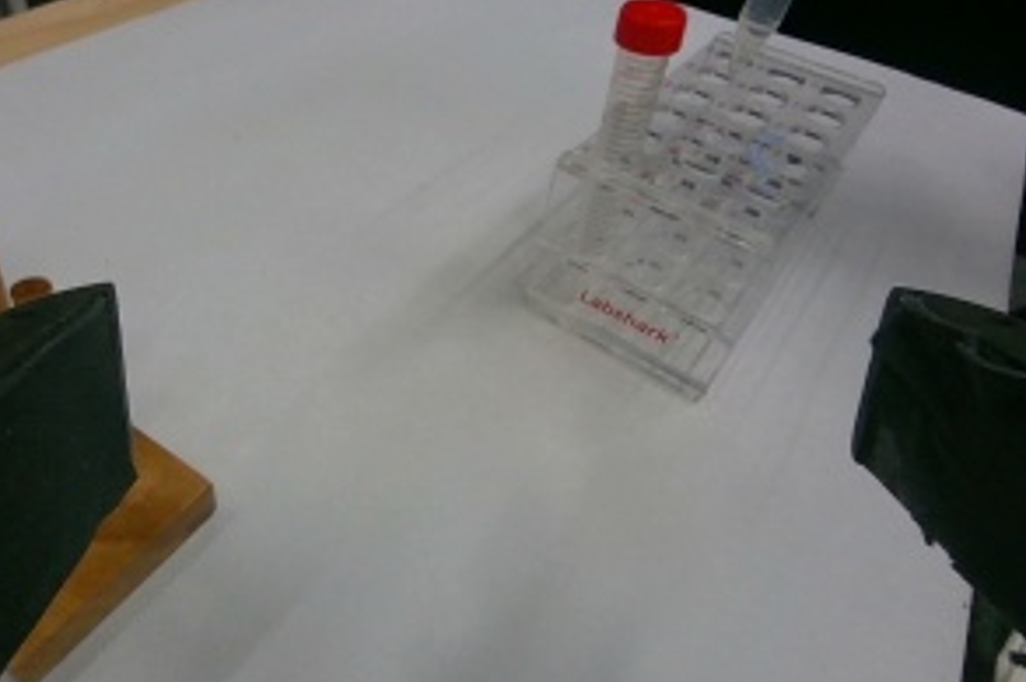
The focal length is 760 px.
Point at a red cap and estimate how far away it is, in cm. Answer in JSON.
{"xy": [649, 19], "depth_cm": 23.0}
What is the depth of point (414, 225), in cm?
35.1
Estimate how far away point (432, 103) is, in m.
0.43
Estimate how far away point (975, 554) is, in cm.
7.3
